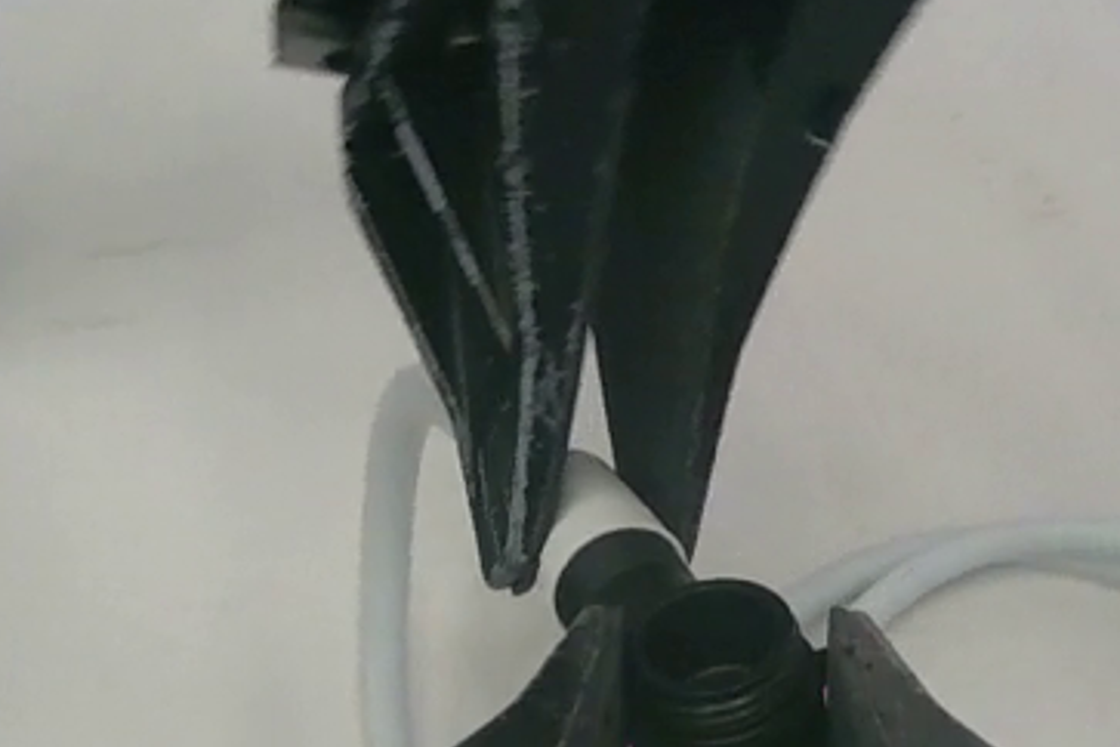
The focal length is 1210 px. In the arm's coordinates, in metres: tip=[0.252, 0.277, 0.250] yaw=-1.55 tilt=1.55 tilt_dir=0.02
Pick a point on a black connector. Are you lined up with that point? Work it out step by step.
Black connector: pixel (723, 674)
Where the gripper would land, going straight down: (732, 639)
Offset right in the image ≈ -0.002 m
Offset up in the image ≈ -0.009 m
Image right, in the arm's axes = (cos(yaw), sin(yaw)) = (cos(-1.55), sin(-1.55)) = (0.021, -1.000)
Image up, in the arm's axes = (-sin(yaw), cos(yaw)) = (1.000, 0.021)
Move = offset right × image right + offset up × image up = -0.002 × (0.021, -1.000) + (-0.009) × (1.000, 0.021) = (-0.009, 0.002) m
Goal = tip + move = (0.252, 0.277) + (-0.009, 0.002) = (0.243, 0.279) m
Distance to move = √((-0.009)² + 0.002²) = 0.009 m
Lined up (within 0.02 m)? 0.009 < 0.02, so yes
